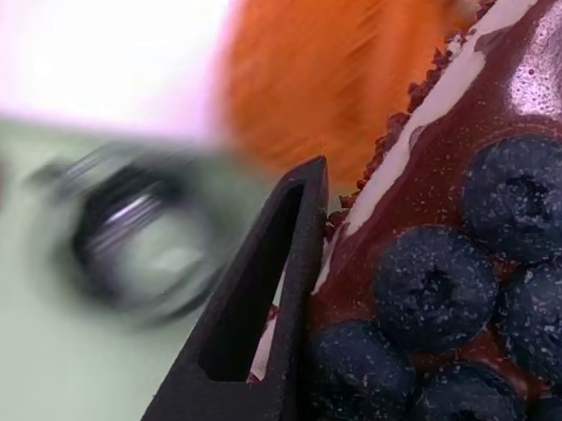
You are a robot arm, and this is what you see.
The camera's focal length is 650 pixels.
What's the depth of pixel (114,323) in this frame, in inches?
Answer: 12.8 inches
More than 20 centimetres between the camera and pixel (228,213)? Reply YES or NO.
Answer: YES
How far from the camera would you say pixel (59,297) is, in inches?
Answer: 13.1 inches
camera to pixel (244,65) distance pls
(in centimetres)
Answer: 26.1 centimetres
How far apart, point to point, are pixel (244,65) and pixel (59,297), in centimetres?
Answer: 15.1 centimetres
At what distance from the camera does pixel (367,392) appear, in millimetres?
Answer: 92 millimetres
